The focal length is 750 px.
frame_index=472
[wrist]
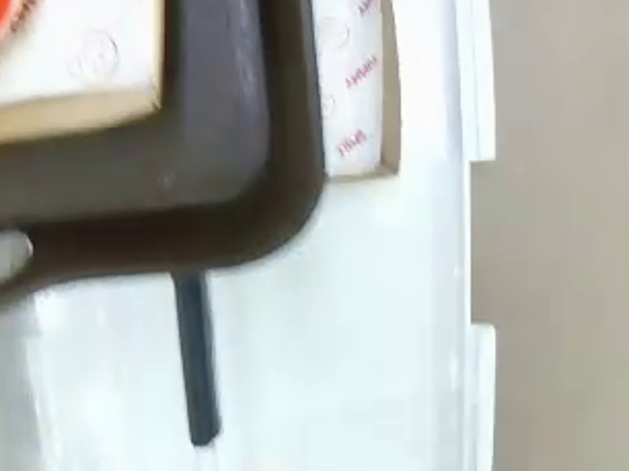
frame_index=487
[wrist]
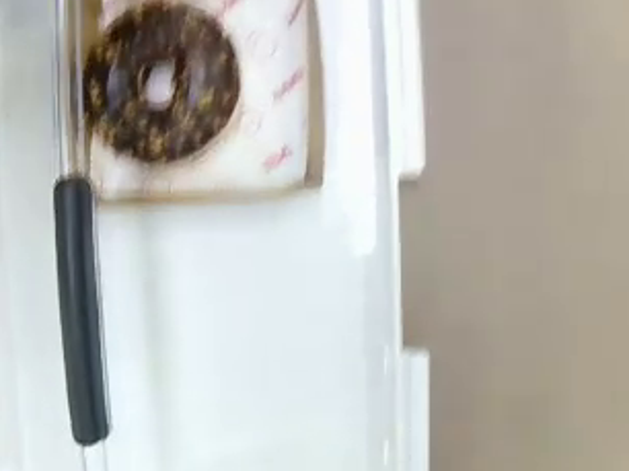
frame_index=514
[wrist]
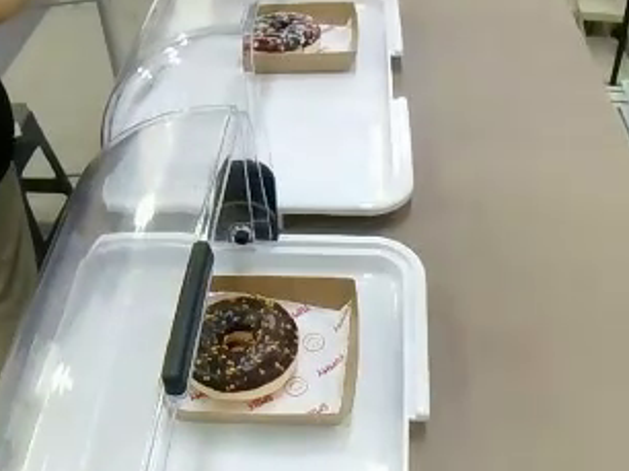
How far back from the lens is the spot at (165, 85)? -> It's 61.1 cm away.
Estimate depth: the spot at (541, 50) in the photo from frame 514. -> Around 92.4 cm.
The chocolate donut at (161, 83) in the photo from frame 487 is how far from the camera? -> Roughly 41.2 cm.
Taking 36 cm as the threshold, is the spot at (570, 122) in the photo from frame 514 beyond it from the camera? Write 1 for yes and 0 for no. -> 1
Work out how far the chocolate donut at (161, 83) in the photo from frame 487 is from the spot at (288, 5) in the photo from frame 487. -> 8.6 cm or so.
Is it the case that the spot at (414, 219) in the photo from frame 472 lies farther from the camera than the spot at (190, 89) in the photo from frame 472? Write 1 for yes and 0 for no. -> 1
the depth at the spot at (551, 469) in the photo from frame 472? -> Maybe 47.8 cm.
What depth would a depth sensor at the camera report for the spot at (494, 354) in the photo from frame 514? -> Around 58.7 cm.
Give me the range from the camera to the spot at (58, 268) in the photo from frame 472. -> Estimated at 22.8 cm.
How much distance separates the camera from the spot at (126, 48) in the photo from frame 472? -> It's 20.6 cm away.
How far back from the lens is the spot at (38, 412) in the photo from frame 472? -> Roughly 47.3 cm.
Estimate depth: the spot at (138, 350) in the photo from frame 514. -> Close to 37.8 cm.
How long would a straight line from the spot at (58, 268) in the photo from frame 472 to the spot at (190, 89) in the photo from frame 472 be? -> Roughly 7.1 cm.
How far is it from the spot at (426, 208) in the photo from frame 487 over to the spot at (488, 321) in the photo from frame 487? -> It's about 7.8 cm.
